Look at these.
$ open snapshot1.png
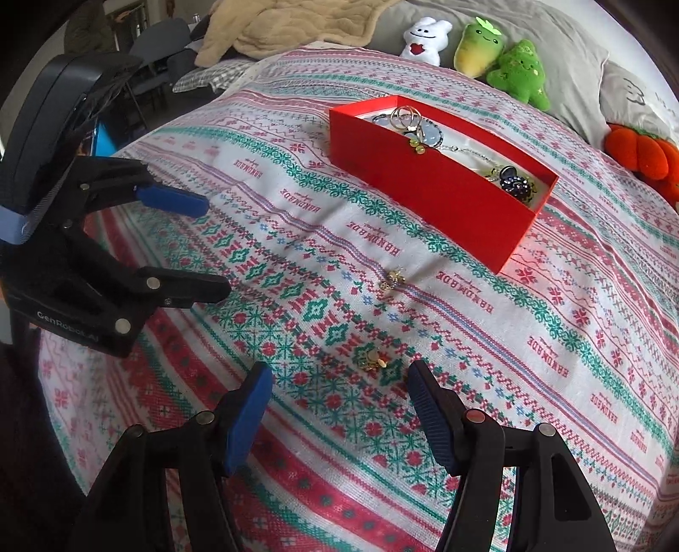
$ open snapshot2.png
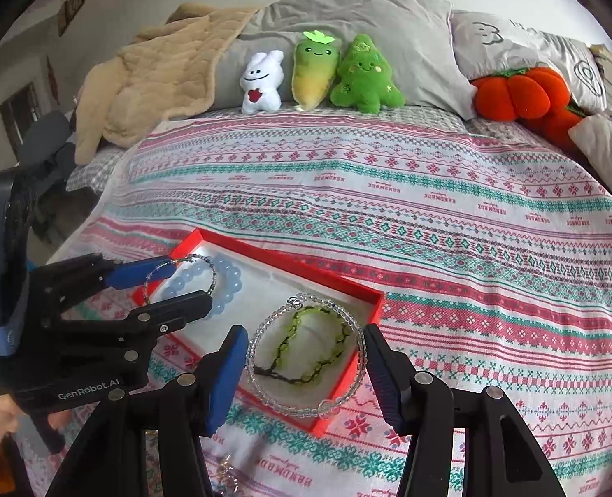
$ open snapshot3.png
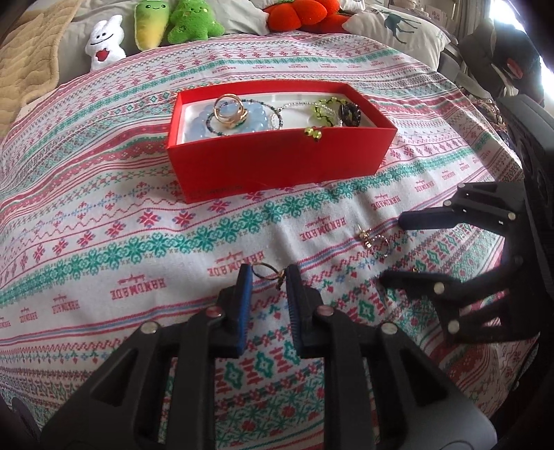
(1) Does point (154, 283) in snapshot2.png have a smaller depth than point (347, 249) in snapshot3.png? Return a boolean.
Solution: False
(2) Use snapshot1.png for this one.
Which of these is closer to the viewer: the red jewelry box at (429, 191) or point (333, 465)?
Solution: Point (333, 465).
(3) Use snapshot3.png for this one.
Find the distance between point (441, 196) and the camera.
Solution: 18 centimeters.
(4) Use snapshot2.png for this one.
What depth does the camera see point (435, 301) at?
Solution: 18 centimeters.
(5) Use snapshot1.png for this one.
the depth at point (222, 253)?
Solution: 16 centimeters.
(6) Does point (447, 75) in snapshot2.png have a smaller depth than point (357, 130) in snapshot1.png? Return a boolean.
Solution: False
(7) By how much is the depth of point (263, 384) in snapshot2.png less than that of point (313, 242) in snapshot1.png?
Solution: 3 centimeters.
